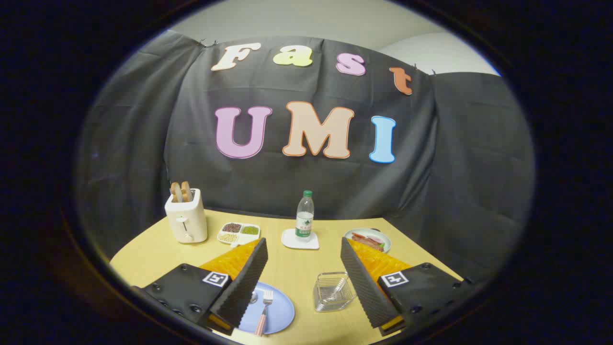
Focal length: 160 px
Q: Estimate the camera's range to the white coaster at (x=299, y=240). Use a full sentence.
A: In camera coordinates, the white coaster at (x=299, y=240) has a depth of 0.543 m.
Q: Range to the table at (x=296, y=268)? Use a full sentence.
A: The table at (x=296, y=268) has a depth from the camera of 0.402 m.
Q: which of the spot at (x=280, y=120) and the spot at (x=307, y=252) does the camera see from farther away
Use a full sentence.
A: Between the spot at (x=280, y=120) and the spot at (x=307, y=252), the greater distance from the camera belongs to the spot at (x=280, y=120).
